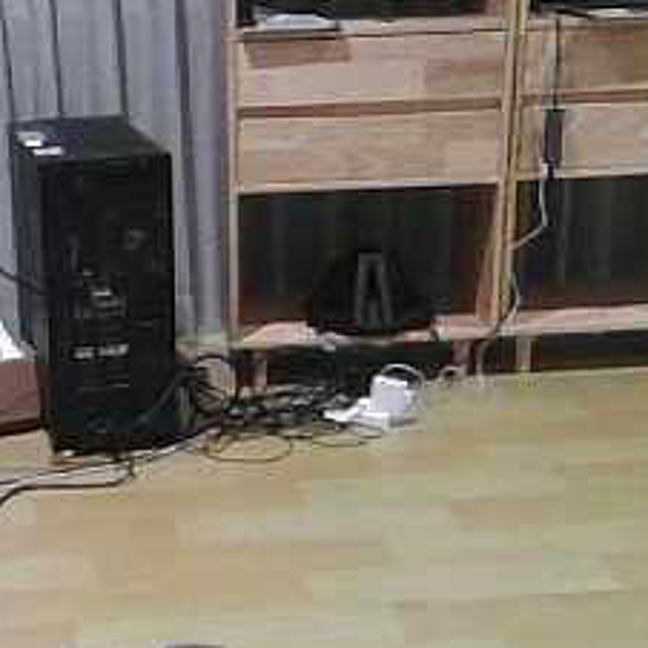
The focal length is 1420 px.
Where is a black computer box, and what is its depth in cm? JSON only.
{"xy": [96, 184], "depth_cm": 260.7}
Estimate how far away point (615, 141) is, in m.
2.99
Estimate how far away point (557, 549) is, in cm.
234.2
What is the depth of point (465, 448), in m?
2.77
